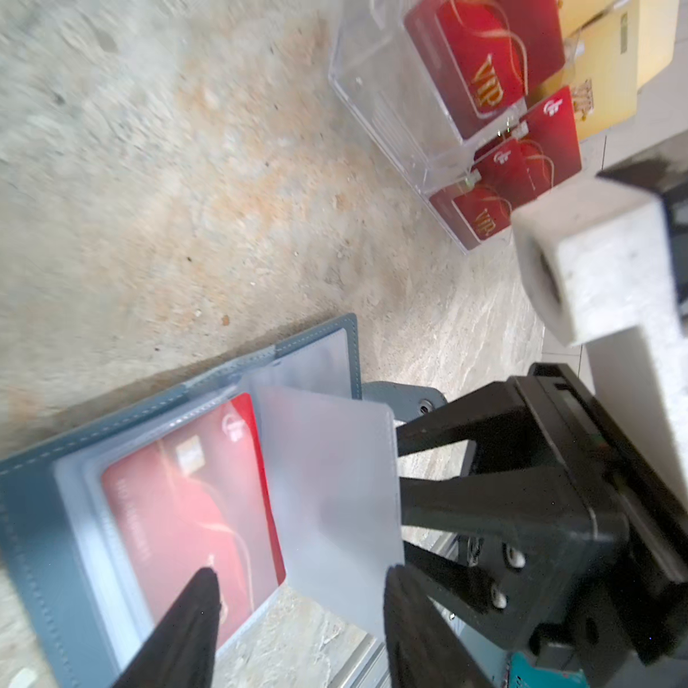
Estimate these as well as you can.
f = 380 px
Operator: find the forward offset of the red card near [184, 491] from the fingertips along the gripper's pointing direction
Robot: 0.034 metres
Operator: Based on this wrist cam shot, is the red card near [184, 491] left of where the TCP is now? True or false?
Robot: true
